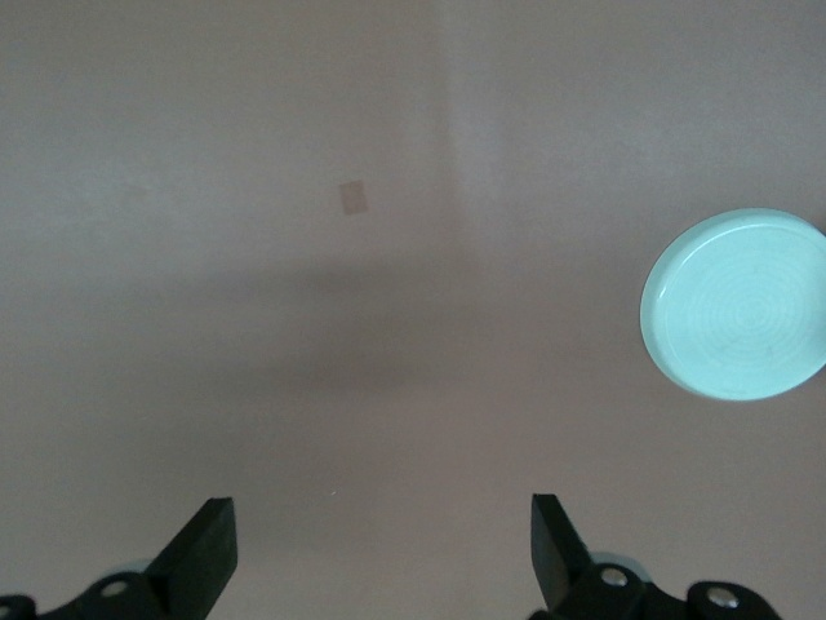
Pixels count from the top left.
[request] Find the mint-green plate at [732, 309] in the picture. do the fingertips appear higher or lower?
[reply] In the picture, the fingertips appear lower than the mint-green plate at [732, 309].
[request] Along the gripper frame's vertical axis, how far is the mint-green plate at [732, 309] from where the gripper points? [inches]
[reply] The gripper should go 1.7 inches up.
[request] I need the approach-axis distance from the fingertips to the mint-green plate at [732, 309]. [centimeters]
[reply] The mint-green plate at [732, 309]: 28.1 centimeters.
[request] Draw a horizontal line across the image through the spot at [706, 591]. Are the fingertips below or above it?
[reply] In the image, the fingertips are above the spot at [706, 591].
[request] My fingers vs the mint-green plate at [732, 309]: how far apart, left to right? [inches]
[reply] About 11.4 inches to the right.
